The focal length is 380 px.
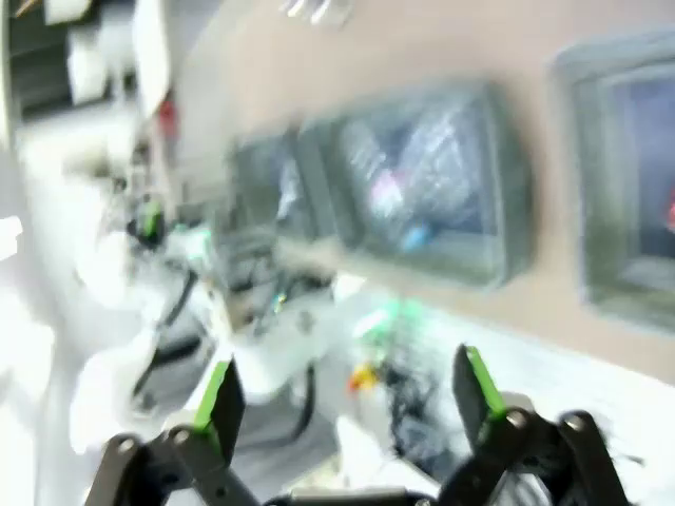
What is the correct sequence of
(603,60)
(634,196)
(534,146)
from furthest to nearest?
(534,146) → (634,196) → (603,60)

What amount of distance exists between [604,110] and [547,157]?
8.4 centimetres

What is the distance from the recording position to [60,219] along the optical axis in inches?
174.45

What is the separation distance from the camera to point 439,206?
1.475 ft

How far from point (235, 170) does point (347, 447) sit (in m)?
0.88

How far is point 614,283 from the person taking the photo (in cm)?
28.3

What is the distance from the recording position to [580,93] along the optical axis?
0.24 meters

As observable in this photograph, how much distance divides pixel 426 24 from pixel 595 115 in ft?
0.74

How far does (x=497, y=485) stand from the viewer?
0.07m

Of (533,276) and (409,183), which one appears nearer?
(533,276)

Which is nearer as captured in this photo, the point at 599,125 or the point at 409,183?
the point at 599,125

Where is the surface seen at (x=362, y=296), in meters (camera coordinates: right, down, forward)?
(0.067, 0.083, 0.934)

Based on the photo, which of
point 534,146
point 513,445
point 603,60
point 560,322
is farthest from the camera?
point 560,322

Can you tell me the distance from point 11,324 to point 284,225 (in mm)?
3333

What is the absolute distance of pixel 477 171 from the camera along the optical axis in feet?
1.24

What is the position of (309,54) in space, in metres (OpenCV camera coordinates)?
(-0.043, -0.352, 0.583)

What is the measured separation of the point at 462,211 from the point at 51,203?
5.73m

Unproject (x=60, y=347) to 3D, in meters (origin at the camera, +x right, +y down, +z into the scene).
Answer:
(-3.316, 1.021, 3.743)

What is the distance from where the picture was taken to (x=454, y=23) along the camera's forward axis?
35.3 cm

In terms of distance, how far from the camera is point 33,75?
3.67 metres

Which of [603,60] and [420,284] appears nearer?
[603,60]

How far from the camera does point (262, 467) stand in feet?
11.36

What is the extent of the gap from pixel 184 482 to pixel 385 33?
51.3cm
